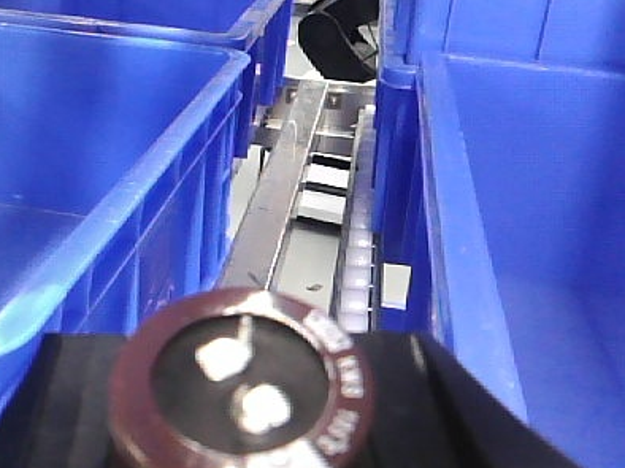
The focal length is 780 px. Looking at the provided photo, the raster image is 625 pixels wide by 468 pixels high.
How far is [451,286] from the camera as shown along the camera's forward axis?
0.26 metres

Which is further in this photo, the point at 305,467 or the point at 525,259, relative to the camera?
the point at 525,259

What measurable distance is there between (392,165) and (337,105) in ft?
1.57

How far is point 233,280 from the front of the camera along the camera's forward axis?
56.0cm

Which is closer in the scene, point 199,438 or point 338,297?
point 199,438

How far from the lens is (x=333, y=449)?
0.08 metres

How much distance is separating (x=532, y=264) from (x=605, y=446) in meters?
0.17

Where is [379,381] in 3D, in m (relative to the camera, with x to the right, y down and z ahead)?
(0.008, 0.018, 0.102)

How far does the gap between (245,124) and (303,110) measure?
1.138 ft

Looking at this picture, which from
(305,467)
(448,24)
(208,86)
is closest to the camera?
(305,467)

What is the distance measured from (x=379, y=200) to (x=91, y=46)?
260 millimetres

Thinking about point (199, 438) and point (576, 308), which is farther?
point (576, 308)

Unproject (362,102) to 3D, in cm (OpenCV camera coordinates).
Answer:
(6.8, -18.0, 107.5)

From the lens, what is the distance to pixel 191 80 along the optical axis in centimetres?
58.6

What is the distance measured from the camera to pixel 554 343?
21.81 inches

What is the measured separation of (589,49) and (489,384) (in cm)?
39.6

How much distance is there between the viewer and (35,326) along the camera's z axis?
231 mm

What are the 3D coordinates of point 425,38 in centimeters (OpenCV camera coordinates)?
(8.3, -14.3, 57.9)

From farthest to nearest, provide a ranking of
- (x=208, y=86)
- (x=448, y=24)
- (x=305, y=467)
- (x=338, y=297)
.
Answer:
(x=338, y=297), (x=448, y=24), (x=208, y=86), (x=305, y=467)

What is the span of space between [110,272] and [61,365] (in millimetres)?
209

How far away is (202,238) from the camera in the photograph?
1.732ft

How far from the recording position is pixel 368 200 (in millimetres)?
769

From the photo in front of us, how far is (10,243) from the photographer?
0.59m
